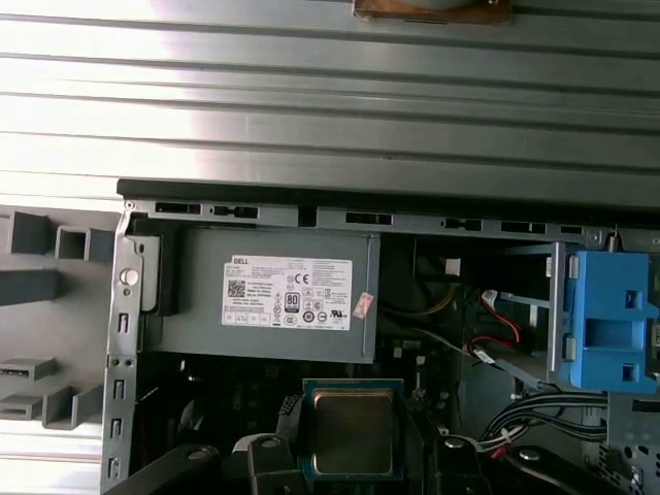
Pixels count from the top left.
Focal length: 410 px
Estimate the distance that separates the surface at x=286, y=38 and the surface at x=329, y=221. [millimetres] 268 mm.
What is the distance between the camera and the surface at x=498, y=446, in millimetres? 331 mm.
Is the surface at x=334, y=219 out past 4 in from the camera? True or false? True.
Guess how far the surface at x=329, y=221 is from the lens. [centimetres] 23.9 cm.
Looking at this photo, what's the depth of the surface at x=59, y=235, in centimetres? 36.1 cm.
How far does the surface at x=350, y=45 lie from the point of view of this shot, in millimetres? 413 mm.
